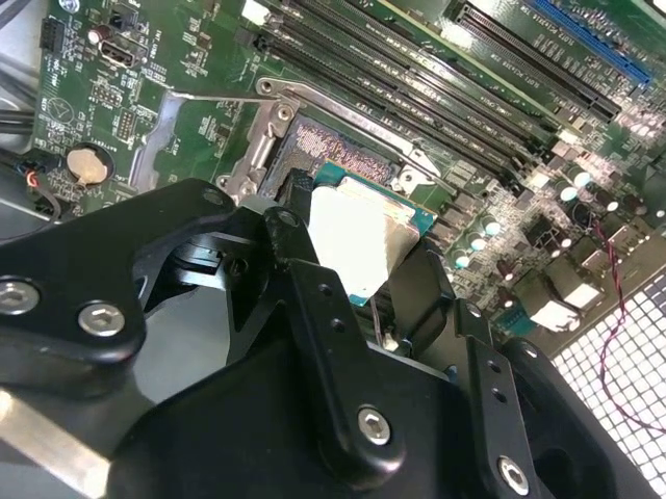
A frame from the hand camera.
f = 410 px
**Question:** What depth does the camera see the spot at pixel [386, 193] at (centimeters)? Leave out the unit.
**Answer:** 13.9

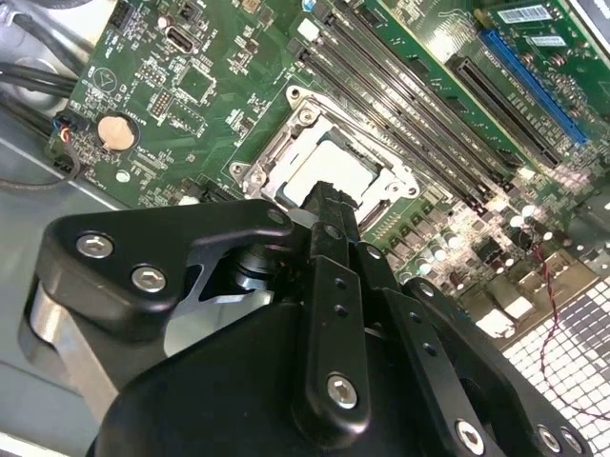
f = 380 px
**Question:** What depth does the camera see the spot at pixel [441, 157] at (centimeters)? Leave out the unit.
**Answer:** 22.6

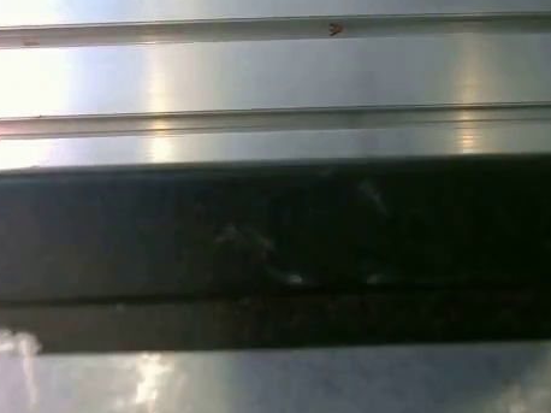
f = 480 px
**Question:** What depth does the camera see the spot at pixel [211, 25] at (centimeters)? Leave out the unit.
**Answer:** 20.9

